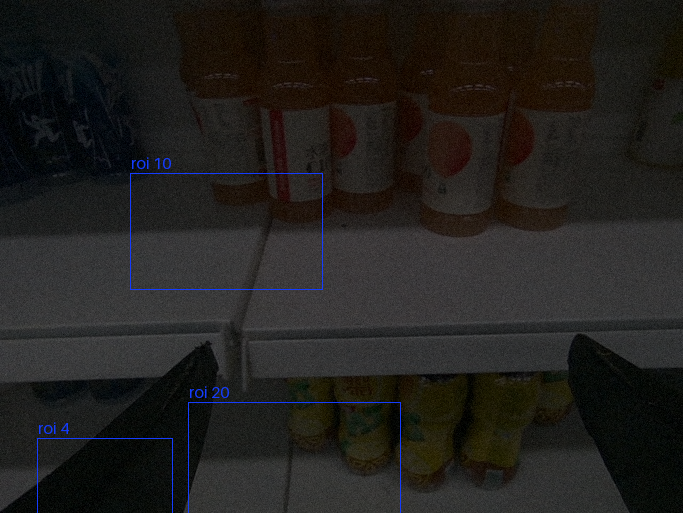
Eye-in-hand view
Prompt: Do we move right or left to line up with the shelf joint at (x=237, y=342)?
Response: Left.

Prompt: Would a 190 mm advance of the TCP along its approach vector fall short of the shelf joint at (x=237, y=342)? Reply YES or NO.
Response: NO.

